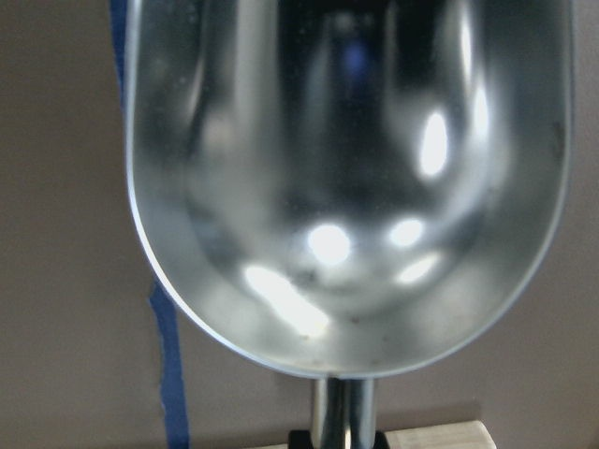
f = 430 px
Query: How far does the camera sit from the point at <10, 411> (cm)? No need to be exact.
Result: ~18 cm.
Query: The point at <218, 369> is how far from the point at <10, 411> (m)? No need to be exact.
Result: ~0.09 m.
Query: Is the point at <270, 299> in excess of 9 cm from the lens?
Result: Yes.
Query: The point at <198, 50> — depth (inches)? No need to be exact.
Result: ~5 in.
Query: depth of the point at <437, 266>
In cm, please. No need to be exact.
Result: ~13 cm.
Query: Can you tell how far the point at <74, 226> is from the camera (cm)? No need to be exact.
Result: ~15 cm.
